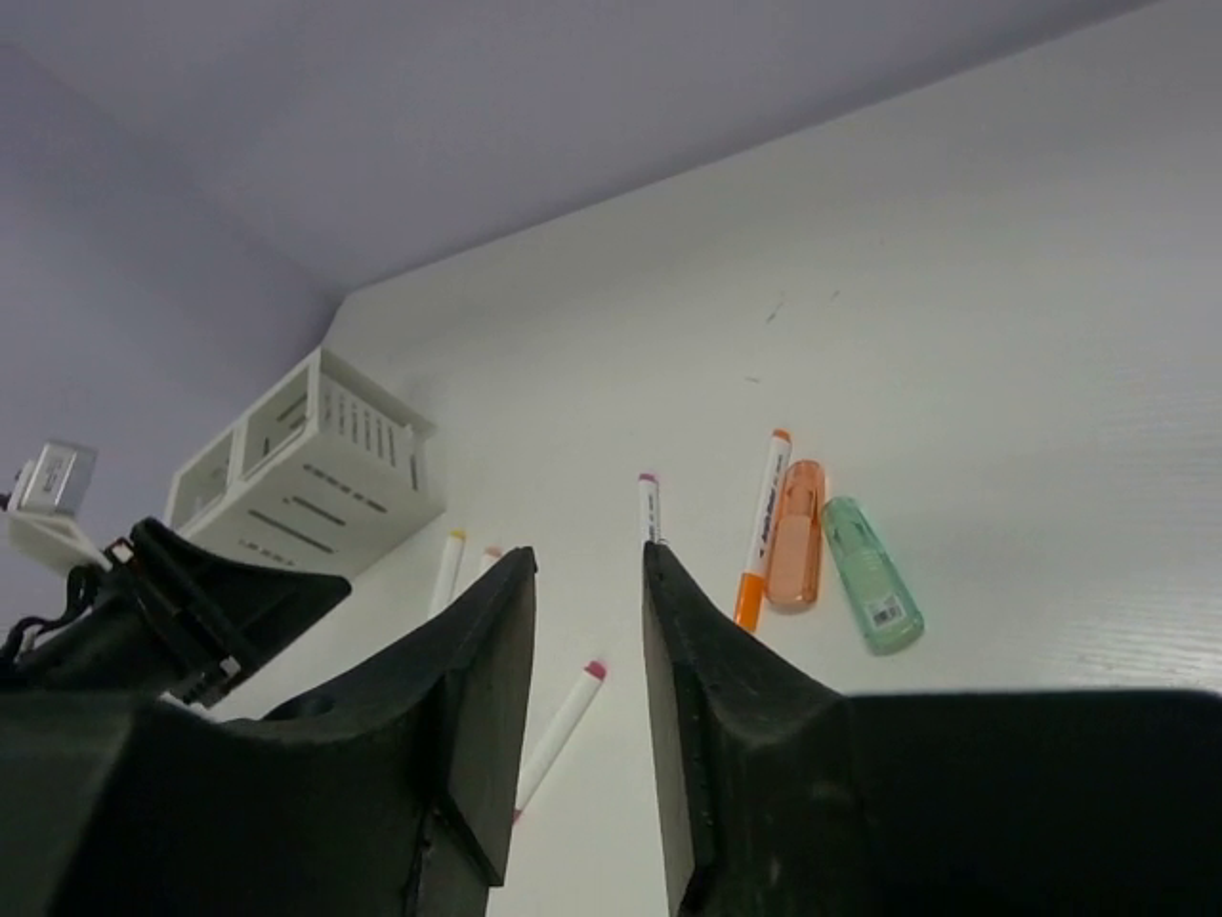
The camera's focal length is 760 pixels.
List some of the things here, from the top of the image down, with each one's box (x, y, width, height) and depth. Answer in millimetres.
- white plastic basket: [166, 350, 277, 227], 561 mm
- orange and white marker: [735, 430, 57, 204], 403 mm
- orange bottle: [766, 460, 59, 149], 384 mm
- white marker: [638, 474, 25, 69], 488 mm
- green bottle: [823, 497, 101, 158], 342 mm
- white marker: [514, 661, 93, 160], 436 mm

